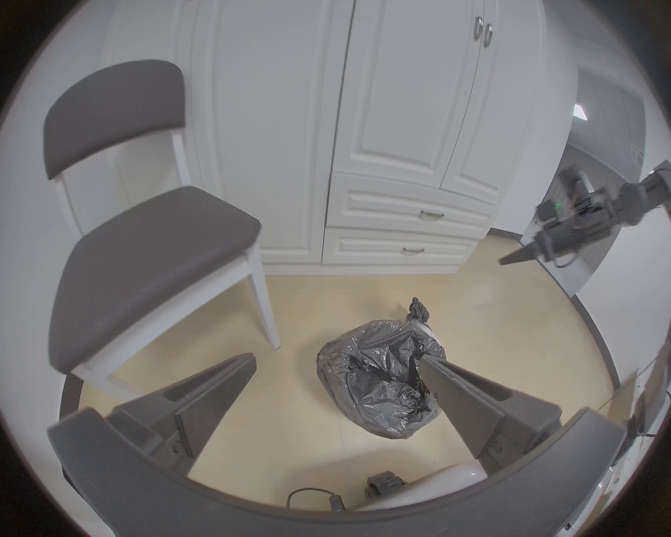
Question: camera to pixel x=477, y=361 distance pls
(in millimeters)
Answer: 560 mm

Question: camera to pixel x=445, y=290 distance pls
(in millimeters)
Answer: 843 mm

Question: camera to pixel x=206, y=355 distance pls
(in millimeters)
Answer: 478 mm

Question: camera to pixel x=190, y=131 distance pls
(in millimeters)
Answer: 339 mm

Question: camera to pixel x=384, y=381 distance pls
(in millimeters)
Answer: 343 mm

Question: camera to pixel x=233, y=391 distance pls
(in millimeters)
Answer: 70 mm

